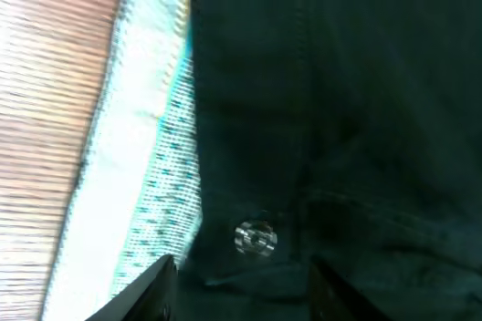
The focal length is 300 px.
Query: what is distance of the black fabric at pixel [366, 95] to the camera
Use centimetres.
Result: 12.5cm
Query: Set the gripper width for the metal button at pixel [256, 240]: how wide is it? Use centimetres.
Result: 1.8cm
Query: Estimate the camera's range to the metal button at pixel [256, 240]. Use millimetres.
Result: 125mm
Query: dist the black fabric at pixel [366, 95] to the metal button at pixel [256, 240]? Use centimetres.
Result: 7.7cm
